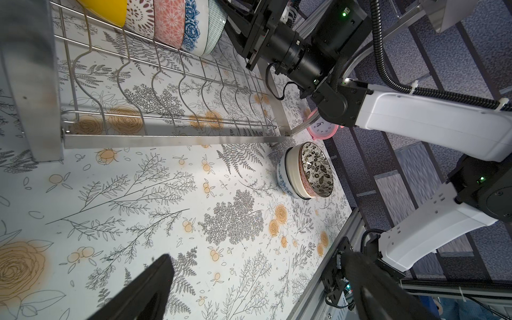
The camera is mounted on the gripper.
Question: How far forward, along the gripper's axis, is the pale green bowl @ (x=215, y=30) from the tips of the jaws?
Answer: About 0.269 meters.

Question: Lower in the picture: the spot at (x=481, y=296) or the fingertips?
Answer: The spot at (x=481, y=296).

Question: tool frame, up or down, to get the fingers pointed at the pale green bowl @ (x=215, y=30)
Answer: Up.

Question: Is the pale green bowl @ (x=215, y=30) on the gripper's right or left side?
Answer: Left.

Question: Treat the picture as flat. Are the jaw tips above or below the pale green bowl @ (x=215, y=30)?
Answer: Below.

